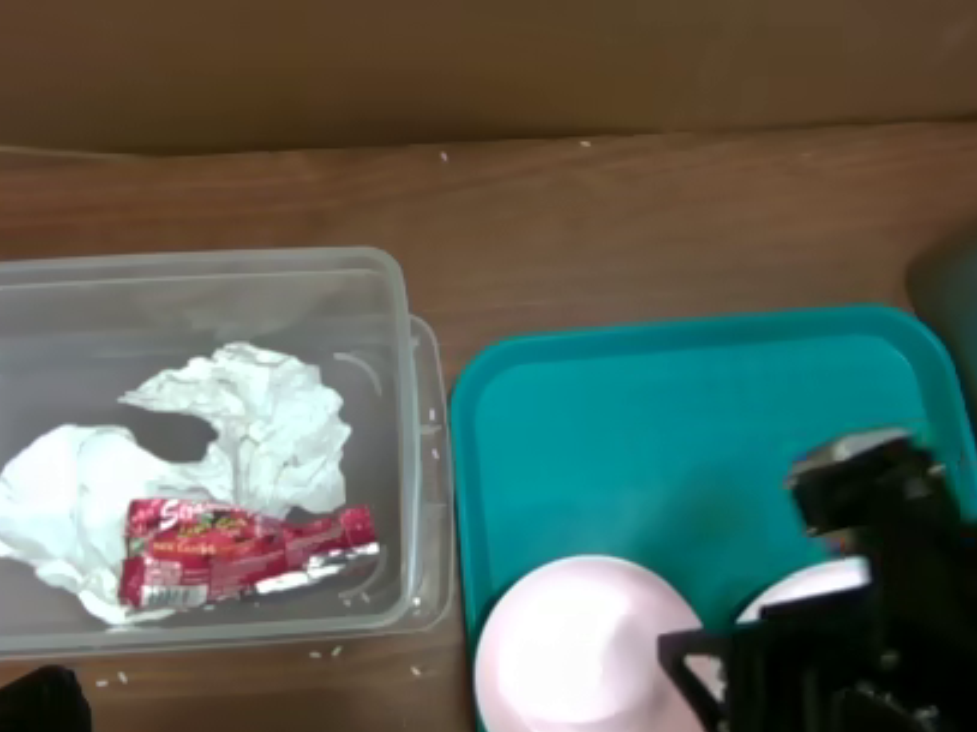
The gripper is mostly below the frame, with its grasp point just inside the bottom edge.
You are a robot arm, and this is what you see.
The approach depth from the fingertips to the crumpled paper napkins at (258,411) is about 344 mm.
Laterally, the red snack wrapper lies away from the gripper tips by 120 mm to the left.
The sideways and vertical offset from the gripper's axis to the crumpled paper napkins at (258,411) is 122 mm to the left and 117 mm down.
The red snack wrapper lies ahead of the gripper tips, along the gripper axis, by 278 mm.
